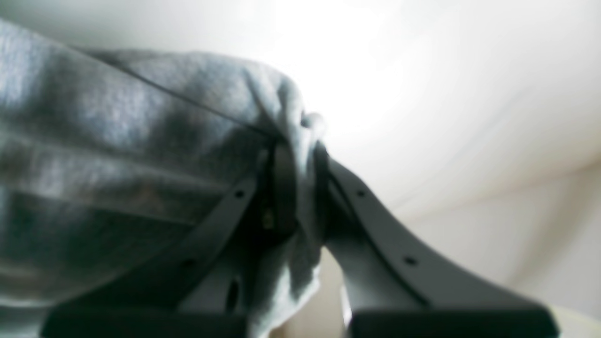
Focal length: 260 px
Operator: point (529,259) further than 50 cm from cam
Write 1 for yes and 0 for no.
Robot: 1
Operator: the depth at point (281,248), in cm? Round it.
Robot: 10 cm.
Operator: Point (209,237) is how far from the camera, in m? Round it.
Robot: 0.07 m.
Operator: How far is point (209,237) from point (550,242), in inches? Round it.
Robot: 62 in.
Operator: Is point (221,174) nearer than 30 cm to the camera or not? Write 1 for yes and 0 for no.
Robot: 1
